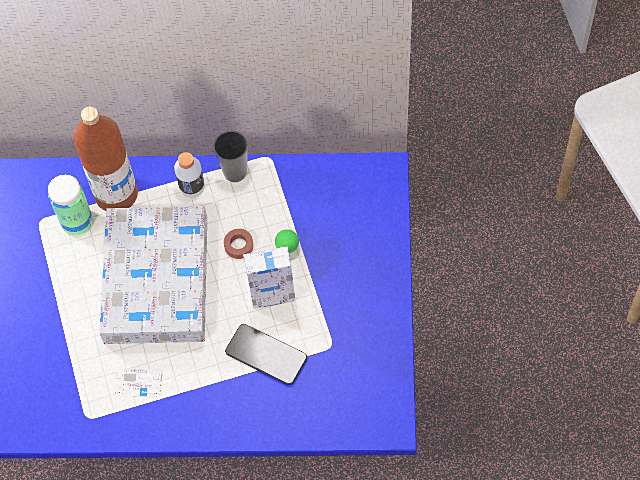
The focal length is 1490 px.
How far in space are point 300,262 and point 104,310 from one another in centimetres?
39.1

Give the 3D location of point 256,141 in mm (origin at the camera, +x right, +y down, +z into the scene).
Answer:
(-148, -229, 3458)

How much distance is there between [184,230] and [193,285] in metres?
0.119

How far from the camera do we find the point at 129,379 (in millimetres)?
2808

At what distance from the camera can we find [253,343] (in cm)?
282.3

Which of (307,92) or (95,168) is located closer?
(95,168)

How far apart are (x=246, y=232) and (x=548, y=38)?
4.988ft

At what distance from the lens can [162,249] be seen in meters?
2.866

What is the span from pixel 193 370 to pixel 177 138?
0.802 metres

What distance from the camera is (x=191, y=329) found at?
9.155 ft

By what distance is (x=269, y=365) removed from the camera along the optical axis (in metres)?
2.803

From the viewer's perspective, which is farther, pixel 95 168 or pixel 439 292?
pixel 439 292

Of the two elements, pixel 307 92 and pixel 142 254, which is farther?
pixel 307 92

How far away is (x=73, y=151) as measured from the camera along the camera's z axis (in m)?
3.502

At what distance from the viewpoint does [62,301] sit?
9.463 ft

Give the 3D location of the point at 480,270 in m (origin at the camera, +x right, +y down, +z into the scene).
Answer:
(0.411, 0.078, 3.803)

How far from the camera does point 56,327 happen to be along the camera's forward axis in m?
2.862
